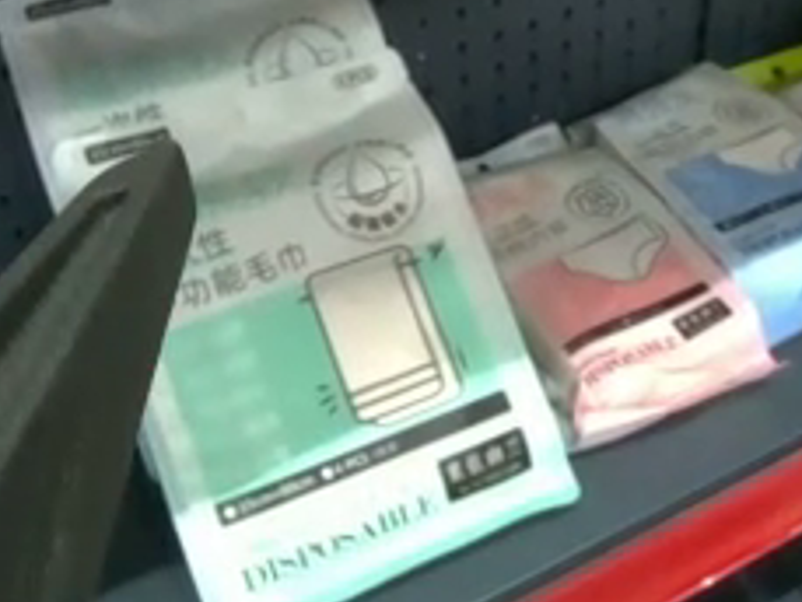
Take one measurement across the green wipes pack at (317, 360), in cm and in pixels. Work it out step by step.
Real size ≈ 27.2 cm
Endpoints: (193, 50), (403, 573)
Size in the image = √((403 - 193)² + (573 - 50)²) = 564 px
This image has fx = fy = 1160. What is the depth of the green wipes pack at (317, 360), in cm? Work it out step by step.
Depth = focal length × real size / size in the image = 1160 × 27.2 / 564 = 55.9 cm
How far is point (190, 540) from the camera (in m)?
0.504
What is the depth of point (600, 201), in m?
0.670
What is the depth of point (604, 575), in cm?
55.5
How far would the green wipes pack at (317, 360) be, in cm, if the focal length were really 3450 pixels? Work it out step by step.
Depth = focal length × real size / size in the image = 3450 × 27.2 / 564 = 166.4 cm
